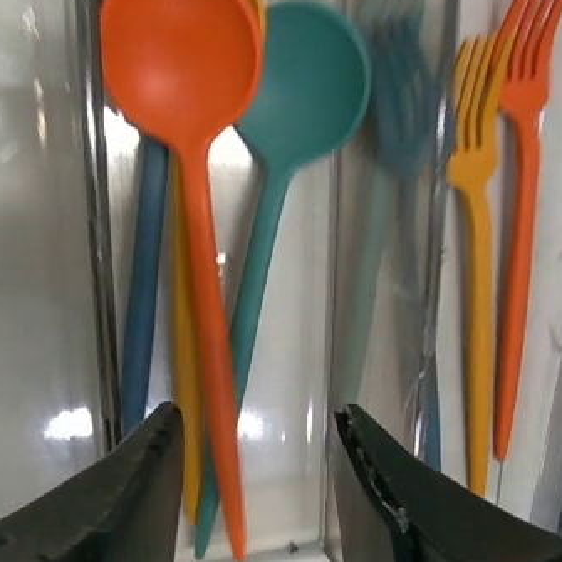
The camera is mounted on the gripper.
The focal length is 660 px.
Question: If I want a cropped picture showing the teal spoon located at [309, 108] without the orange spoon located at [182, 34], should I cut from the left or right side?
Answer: left

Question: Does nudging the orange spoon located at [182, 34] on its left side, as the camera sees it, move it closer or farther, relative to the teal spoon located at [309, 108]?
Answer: closer

